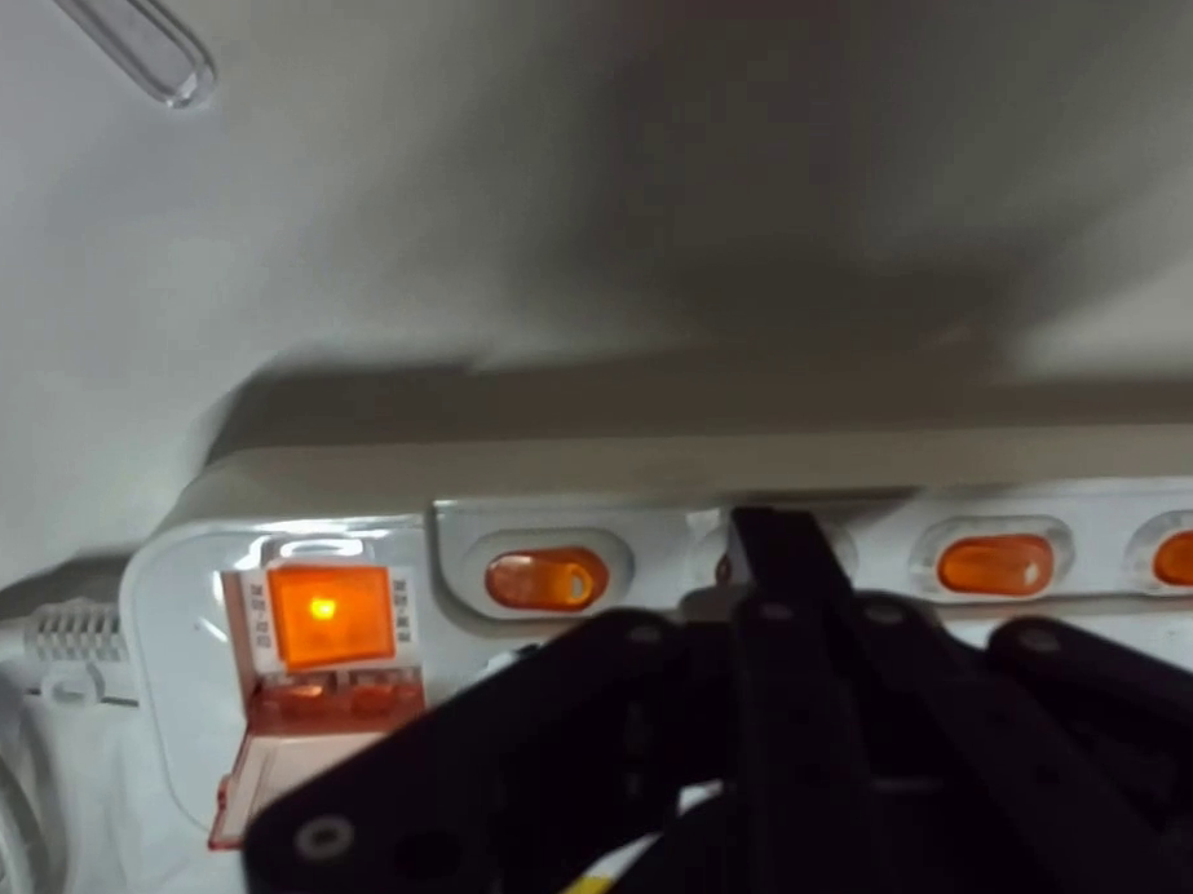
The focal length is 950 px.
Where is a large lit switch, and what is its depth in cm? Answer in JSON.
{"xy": [331, 616], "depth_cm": 16.6}
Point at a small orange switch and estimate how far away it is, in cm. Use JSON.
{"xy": [548, 580], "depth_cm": 16.6}
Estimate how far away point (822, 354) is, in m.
0.197
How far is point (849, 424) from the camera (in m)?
0.204
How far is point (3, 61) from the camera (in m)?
0.164
